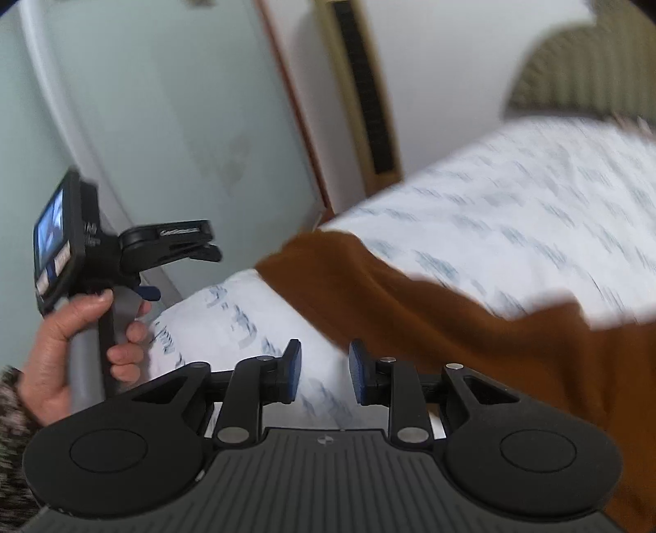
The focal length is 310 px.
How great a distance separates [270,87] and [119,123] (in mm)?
612

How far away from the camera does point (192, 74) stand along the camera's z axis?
545mm

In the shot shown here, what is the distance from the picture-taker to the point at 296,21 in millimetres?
786

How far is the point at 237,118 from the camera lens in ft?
2.368

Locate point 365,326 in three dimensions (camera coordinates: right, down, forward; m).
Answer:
(0.031, 0.039, 0.229)

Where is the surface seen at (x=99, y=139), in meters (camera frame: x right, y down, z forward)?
(-0.372, -0.223, 0.365)

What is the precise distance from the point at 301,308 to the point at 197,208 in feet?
1.544

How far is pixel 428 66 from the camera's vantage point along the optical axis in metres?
0.792

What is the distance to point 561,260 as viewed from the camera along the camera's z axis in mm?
219

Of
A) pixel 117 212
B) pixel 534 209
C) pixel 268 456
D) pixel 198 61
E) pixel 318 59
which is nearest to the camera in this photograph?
pixel 268 456

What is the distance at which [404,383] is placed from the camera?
0.081 m

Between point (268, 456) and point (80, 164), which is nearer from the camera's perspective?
point (268, 456)

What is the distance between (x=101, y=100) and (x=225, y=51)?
43.5 centimetres

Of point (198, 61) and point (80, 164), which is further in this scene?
point (198, 61)

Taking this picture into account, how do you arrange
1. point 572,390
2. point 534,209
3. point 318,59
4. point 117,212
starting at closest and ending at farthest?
point 572,390 < point 534,209 < point 117,212 < point 318,59

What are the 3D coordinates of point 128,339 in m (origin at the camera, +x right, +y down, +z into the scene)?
(-0.152, 0.050, 0.199)

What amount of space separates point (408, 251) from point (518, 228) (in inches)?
4.67

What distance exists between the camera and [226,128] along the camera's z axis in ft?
2.249

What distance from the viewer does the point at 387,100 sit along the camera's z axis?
29.52 inches

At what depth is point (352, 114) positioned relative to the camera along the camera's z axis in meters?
0.783

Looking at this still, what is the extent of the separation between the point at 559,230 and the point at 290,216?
856 mm

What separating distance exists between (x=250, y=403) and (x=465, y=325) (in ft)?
0.573

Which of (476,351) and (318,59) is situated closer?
(476,351)
